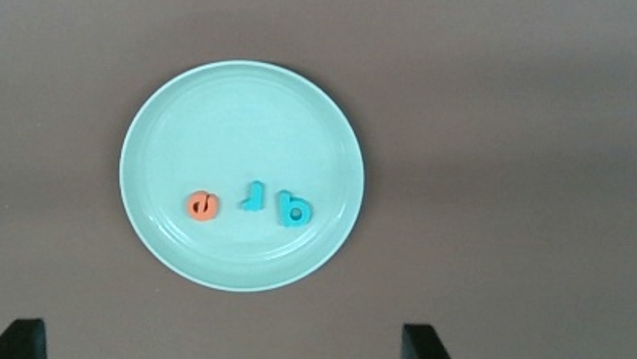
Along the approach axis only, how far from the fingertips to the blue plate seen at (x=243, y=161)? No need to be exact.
0.35 m

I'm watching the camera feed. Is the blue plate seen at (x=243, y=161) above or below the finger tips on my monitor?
above

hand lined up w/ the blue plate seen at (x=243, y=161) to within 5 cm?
yes

